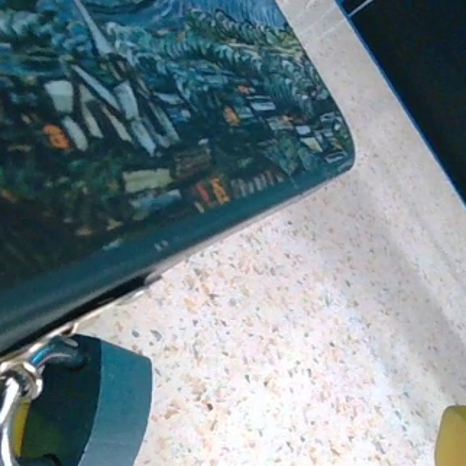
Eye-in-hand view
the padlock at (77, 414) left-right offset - Left: 2.4 centimetres
